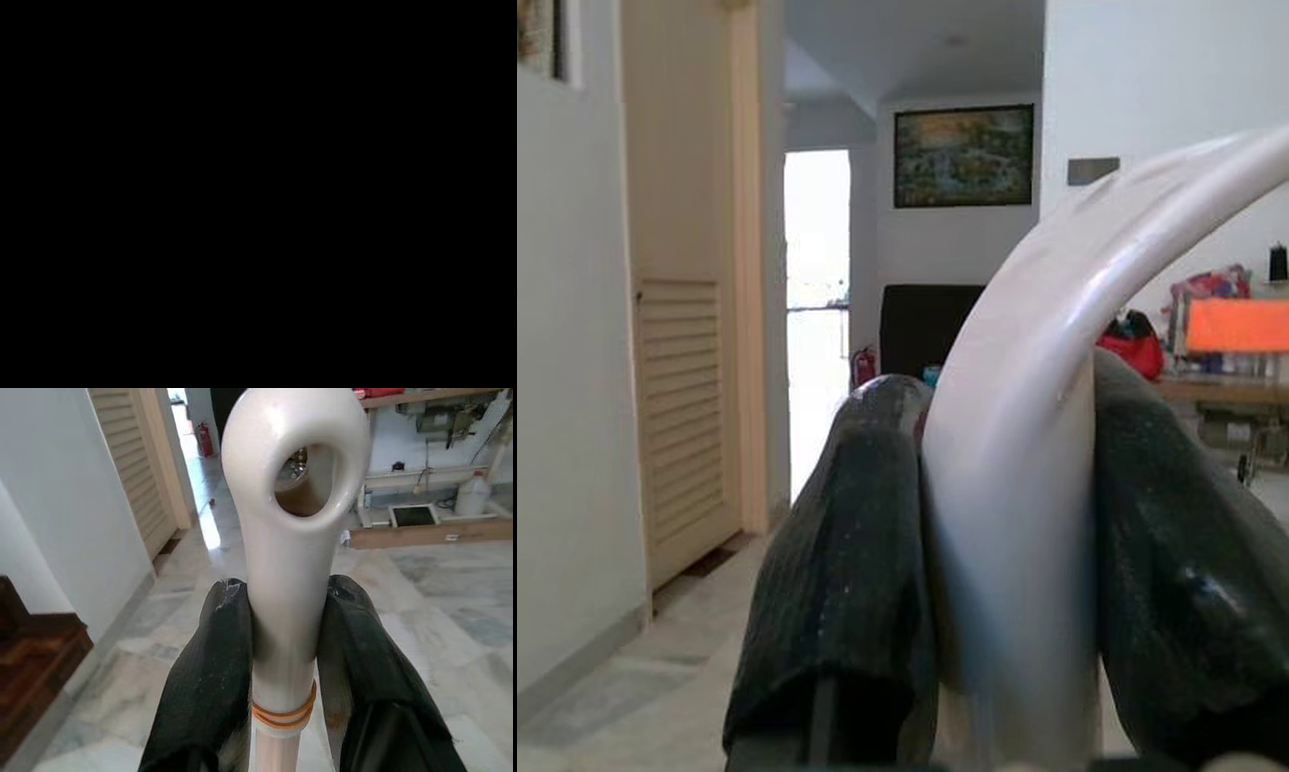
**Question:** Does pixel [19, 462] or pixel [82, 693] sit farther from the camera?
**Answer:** pixel [82, 693]

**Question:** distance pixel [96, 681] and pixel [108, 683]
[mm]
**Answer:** 45

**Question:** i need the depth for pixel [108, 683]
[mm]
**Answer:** 1047

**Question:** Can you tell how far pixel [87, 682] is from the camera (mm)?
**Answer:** 1048

